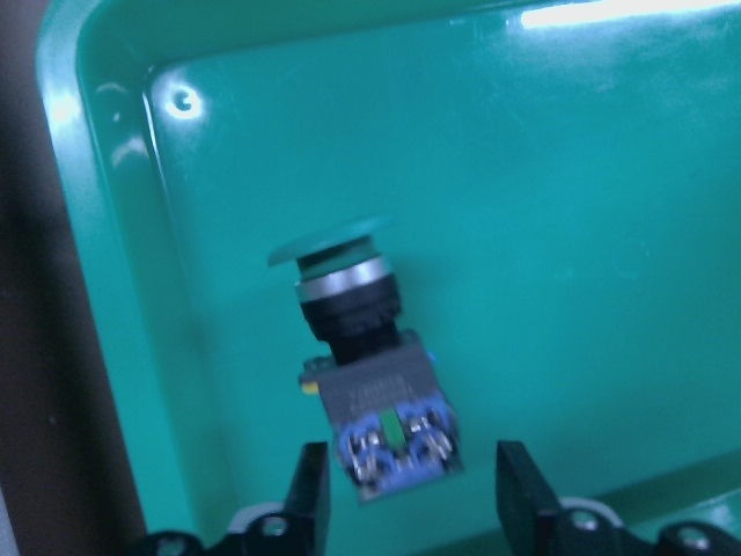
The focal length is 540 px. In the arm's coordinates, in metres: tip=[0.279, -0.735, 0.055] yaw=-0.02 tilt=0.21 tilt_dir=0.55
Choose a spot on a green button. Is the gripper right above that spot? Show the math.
Green button: at (365, 360)
Where the gripper would land: (413, 475)
Error right in the image ≈ -0.014 m
Error up in the image ≈ 0.034 m
Image right, in the arm's axes = (cos(yaw), sin(yaw)) = (cos(-0.02), sin(-0.02)) = (1.000, -0.020)
Image up, in the arm's axes = (-sin(yaw), cos(yaw)) = (0.020, 1.000)
Move = error right · image right + error up · image up = -0.014 · (1.000, -0.020) + 0.034 · (0.020, 1.000) = (-0.013, 0.034) m
Target = tip + move = (0.279, -0.735) + (-0.013, 0.034) = (0.266, -0.701) m
Distance to move = √((-0.013)² + 0.034²) = 0.036 m
Lined up (within 0.02 m)? 0.036 ≥ 0.02, so no
